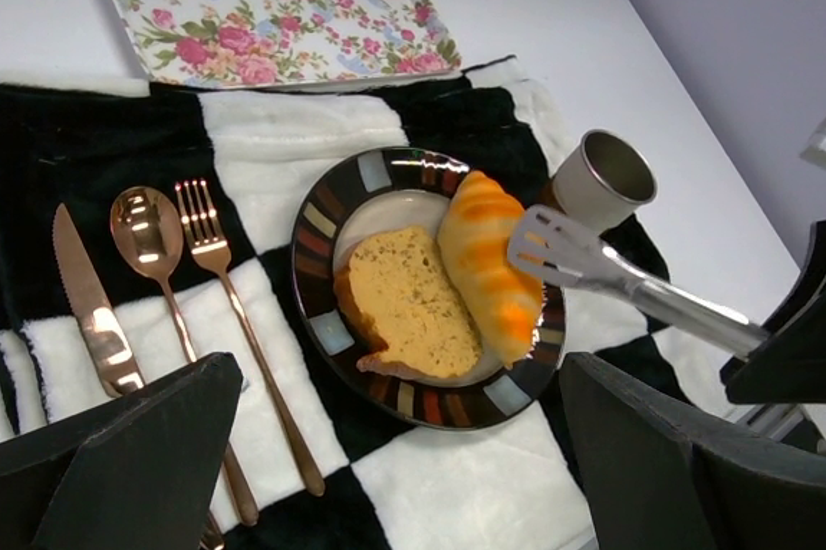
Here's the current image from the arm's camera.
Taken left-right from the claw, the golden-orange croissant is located 52 mm right.
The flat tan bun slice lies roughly 225 mm from the fingertips.
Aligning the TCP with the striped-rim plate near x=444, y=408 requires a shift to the right.
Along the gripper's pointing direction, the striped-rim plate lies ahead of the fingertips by 99 mm.
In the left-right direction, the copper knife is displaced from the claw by 175 mm left.
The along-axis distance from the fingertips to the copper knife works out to 111 mm.
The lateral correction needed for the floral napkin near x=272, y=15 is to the left.
